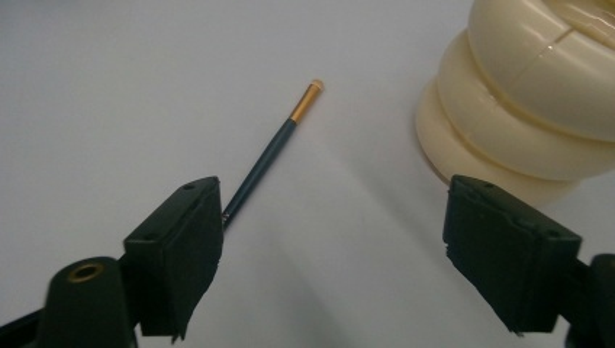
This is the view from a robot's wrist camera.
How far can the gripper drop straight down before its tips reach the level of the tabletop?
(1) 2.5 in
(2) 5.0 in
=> 1
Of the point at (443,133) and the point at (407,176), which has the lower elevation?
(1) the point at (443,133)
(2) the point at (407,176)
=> 2
